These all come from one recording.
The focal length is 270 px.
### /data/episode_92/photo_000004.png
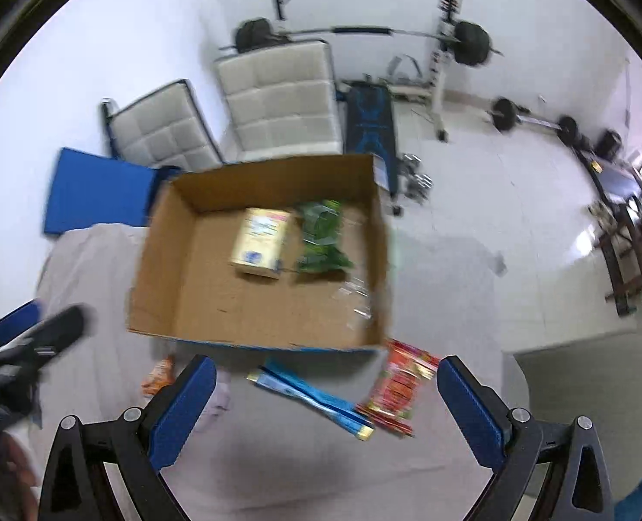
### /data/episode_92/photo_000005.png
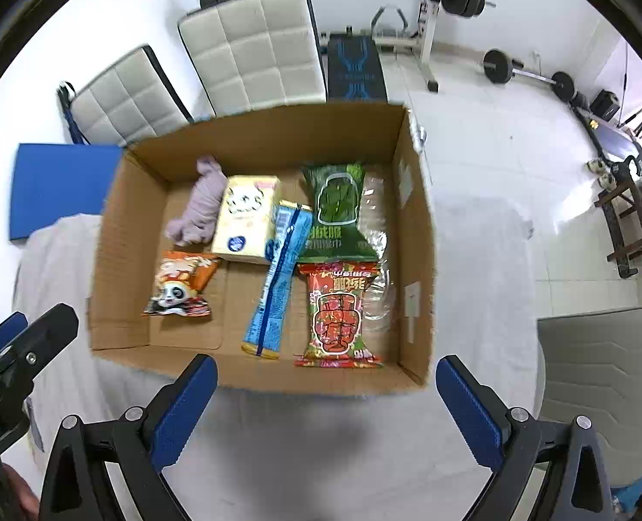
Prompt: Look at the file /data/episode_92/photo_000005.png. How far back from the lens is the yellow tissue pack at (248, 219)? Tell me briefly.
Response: Estimated at 10.3 inches.

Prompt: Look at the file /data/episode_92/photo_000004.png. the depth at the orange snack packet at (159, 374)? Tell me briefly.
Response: Its depth is about 12.1 inches.

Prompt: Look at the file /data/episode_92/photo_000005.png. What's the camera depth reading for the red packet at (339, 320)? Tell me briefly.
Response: Approximately 9.8 inches.

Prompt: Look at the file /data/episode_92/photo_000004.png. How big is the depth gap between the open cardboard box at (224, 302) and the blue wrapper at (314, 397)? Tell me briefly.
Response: Approximately 2.9 inches.

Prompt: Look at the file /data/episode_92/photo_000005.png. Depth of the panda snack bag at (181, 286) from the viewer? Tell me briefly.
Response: I'd say 9.9 inches.

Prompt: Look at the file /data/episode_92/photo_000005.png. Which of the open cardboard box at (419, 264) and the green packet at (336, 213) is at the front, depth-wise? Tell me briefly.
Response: The open cardboard box is closer.

